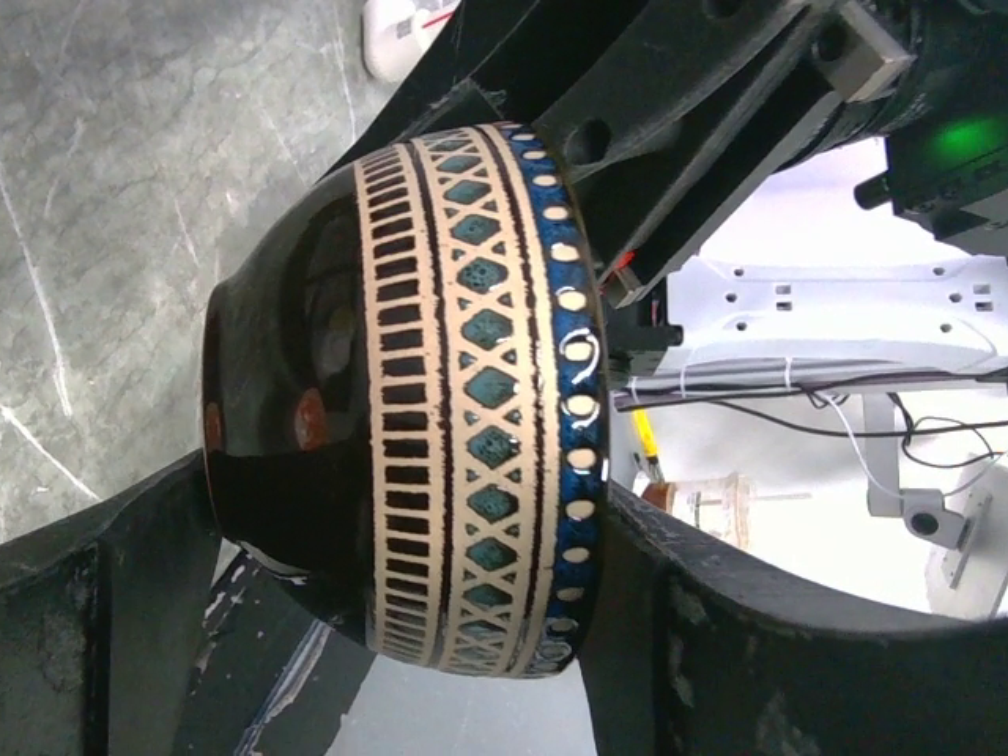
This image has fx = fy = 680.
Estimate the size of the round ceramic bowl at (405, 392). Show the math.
True size ≈ 8.8 cm
Opposite edges: (405, 144), (405, 660)
Size in pixels = 660 − 144 = 516 px
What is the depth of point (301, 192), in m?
0.38
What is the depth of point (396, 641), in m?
0.11
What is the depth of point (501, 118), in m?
0.15
